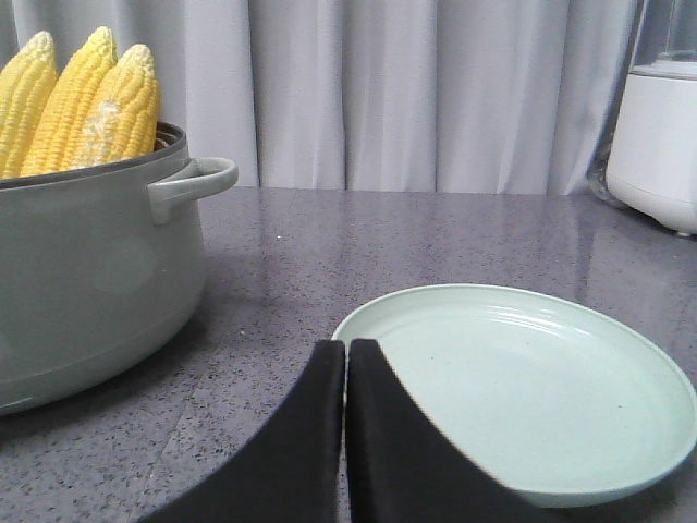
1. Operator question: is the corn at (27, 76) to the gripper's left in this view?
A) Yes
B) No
A) Yes
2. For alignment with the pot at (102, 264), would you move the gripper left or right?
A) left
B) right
A) left
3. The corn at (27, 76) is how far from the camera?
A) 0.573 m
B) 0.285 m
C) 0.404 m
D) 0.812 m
C) 0.404 m
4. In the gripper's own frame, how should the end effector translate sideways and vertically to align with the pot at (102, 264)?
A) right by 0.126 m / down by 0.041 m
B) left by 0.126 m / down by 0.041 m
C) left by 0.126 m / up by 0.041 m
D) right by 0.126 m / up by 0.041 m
B) left by 0.126 m / down by 0.041 m
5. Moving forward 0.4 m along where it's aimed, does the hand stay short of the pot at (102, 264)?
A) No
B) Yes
A) No
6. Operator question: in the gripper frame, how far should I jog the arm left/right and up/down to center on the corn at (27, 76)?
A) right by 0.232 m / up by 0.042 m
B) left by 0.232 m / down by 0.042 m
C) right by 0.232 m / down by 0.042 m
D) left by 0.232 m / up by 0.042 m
D) left by 0.232 m / up by 0.042 m
